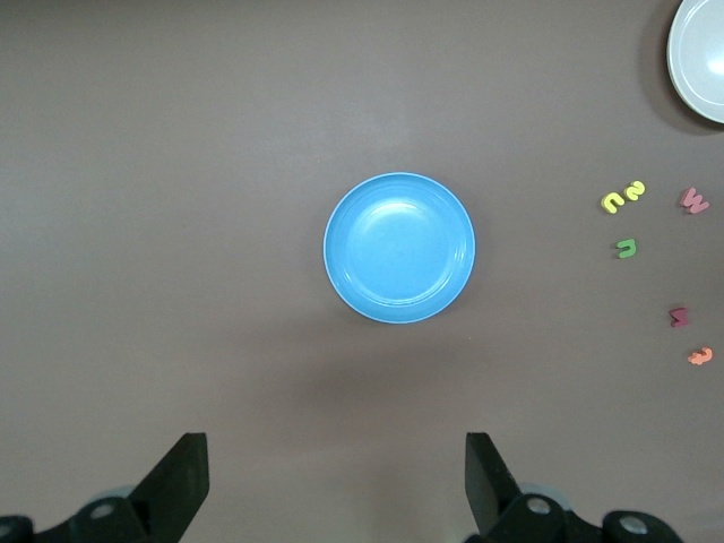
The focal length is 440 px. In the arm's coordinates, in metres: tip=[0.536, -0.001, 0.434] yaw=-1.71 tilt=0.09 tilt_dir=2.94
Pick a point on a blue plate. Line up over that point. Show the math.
Blue plate: at (398, 236)
Going straight down, the gripper lands at: (359, 266)
Error right in the picture ≈ 0.053 m
Error up in the picture ≈ 0.038 m
Picture right, in the arm's axes = (cos(yaw), sin(yaw)) = (cos(-1.71), sin(-1.71)) = (-0.139, -0.990)
Picture up, in the arm's axes = (-sin(yaw), cos(yaw)) = (0.990, -0.139)
Move = error right × picture right + error up × picture up = 0.053 × (-0.139, -0.990) + 0.038 × (0.990, -0.139) = (0.030, -0.058) m
Target = tip + move = (0.536, -0.001) + (0.030, -0.058) = (0.566, -0.059) m
Length of the move = √(0.030² + (-0.058)²) = 0.065 m
Lined up to begin with (within 0.02 m)? 0.065 ≥ 0.02, so no
